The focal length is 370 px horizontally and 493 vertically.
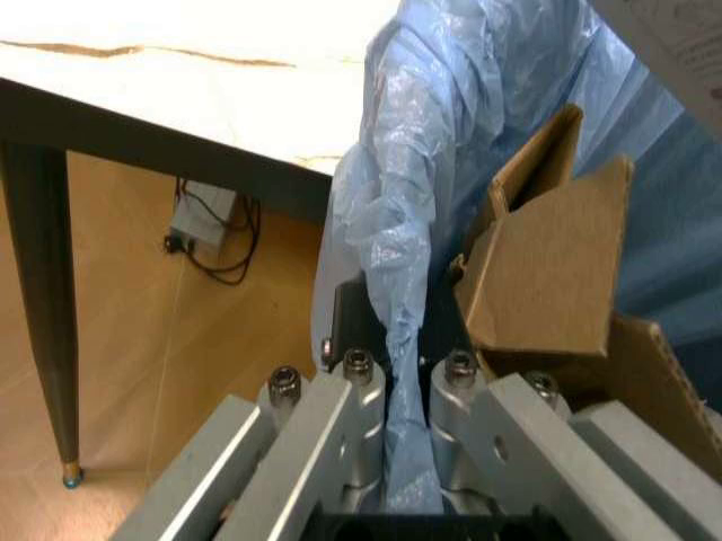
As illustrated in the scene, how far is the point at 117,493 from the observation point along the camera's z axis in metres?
0.731

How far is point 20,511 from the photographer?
667mm

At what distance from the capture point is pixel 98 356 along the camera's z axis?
32.35 inches

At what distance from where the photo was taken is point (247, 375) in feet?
3.045

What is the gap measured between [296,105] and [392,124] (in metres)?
0.133

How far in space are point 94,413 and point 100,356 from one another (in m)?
0.098

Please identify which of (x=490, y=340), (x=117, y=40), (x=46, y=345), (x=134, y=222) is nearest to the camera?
(x=490, y=340)

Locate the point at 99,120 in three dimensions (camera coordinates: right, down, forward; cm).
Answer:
(-15.5, -6.9, 21.6)

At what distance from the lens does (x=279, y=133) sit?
0.228m

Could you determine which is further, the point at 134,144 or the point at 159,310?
the point at 159,310

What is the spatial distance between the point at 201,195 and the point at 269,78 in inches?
35.39

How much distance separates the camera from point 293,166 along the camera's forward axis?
0.783 feet

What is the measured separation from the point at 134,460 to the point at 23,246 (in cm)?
52.3

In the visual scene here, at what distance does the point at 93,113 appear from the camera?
0.211 meters

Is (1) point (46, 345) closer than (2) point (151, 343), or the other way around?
(1) point (46, 345)

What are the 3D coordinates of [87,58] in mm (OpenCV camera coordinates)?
(-149, -89, 198)

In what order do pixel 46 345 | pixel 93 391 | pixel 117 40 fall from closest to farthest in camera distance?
pixel 117 40 → pixel 46 345 → pixel 93 391

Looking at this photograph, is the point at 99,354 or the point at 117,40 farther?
the point at 99,354

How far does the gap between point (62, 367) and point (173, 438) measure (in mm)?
362

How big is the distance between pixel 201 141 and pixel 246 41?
0.062m

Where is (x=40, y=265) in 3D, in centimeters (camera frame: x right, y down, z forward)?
(-34.1, -0.8, 38.6)

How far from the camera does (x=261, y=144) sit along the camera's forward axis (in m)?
0.230

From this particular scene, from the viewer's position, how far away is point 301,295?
3.567 feet
